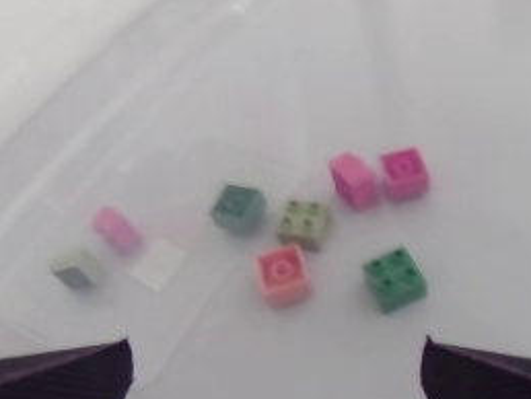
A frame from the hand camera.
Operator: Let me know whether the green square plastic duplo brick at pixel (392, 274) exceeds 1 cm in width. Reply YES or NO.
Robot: YES
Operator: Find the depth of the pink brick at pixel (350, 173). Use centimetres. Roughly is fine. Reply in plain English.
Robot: 33 cm.
